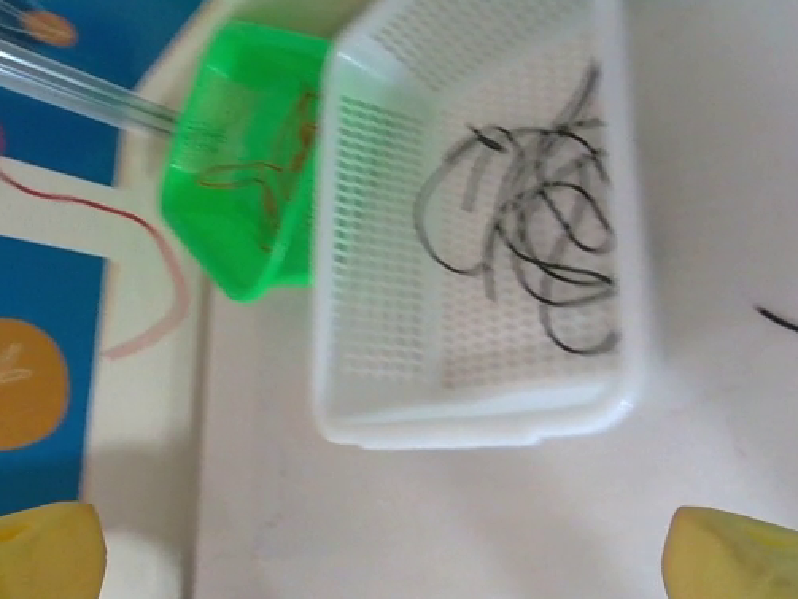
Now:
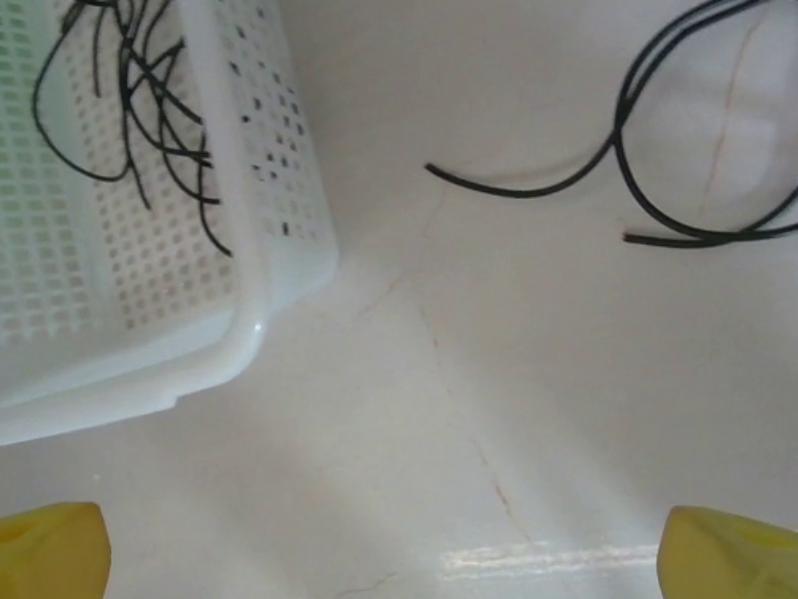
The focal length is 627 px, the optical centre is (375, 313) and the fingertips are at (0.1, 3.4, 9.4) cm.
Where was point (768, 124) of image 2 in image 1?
out of view
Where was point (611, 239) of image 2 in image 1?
out of view
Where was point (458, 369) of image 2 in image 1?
[761, 479]
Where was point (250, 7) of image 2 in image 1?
[637, 169]
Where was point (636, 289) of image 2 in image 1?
out of view
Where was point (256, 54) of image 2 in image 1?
[639, 203]
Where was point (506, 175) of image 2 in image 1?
out of view
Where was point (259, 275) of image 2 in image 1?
[640, 361]
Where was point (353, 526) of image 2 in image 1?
[624, 596]
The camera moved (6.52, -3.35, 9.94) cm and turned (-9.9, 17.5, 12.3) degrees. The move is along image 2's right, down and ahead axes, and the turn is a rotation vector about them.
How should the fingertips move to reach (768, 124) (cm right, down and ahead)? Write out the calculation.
Match in image 1: out of view, so can't triangulate
Depth by eye ≈ 21.3 cm
Right of the camera ≈ 13.5 cm
Down from the camera ≈ -6.5 cm
Offset = (right, down, depth) - fingertips = (13.5, -6.5, 21.3) - (0.1, 3.4, 9.4) = (13.4, -9.9, 11.9) cm
Would closing now pinch that exact spot? no
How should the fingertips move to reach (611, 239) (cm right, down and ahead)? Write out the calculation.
Match in image 1: out of view, so can't triangulate
Depth by eye ≈ 24.4 cm
Right of the camera = (x - centre x) × depth / focal length = (611 - 375) × 24.4 / 627 = 9.2 cm
Down from the camera = (y - centre y) × depth / focal length = (239 - 313) × 24.4 / 627 = -2.9 cm
Offset = (right, down, depth) - fingertips = (9.2, -2.9, 24.4) - (0.1, 3.4, 9.4) = (9.1, -6.3, 15.0) cm
Would closing now pinch that exact spot? no
